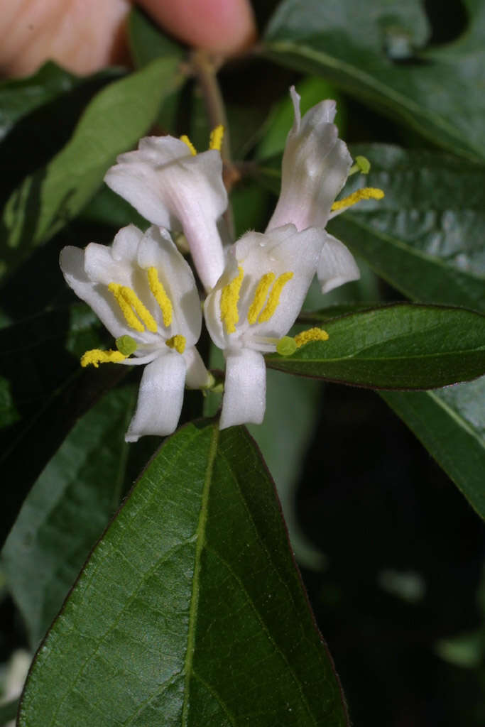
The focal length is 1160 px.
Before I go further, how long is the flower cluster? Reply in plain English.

Roughly 4 cm.

